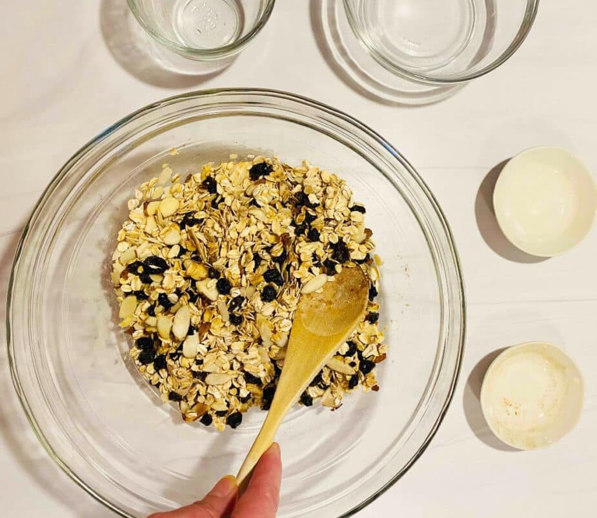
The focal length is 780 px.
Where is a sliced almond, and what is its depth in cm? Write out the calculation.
Location: (181, 322)
Edge pixels: (178, 338), (184, 306)
Apparent span = √((184 − 178)² + (338 − 306)²) = 33 px
Physical span ≈ 1.9 cm
Distance from the camera = focal length × physical span / apparent span = 780 × 1.9 / 33 = 44.9 cm
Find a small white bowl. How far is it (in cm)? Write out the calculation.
Location: (532, 395)
Edge pixels: (514, 446), (549, 344)
Apparent span = √((549 − 514)² + (446 − 344)²) = 108 px
Physical span ≈ 7.2 cm
Distance from the camera = focal length × physical span / apparent span = 780 × 7.2 / 108 = 52.0 cm
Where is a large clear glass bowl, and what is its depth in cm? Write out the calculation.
Location: (111, 386)
Edge pixels: (8, 325), (463, 306)
Apparent span = √((463 − 8)² + (325 − 306)²) = 455 px
Physical span ≈ 28.1 cm
Distance from the camera = focal length × physical span / apparent span = 780 × 28.1 / 455 = 48.2 cm
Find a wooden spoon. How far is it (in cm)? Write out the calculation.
Location: (310, 349)
Edge pixels: (239, 485), (357, 266)
Apparent span = √((357 − 239)² + (485 − 266)²) = 249 px
Physical span ≈ 14.3 cm
Distance from the camera = focal length × physical span / apparent span = 780 × 14.3 / 249 = 44.8 cm
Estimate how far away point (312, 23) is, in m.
0.51
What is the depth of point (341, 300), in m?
0.46
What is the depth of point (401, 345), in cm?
49.1
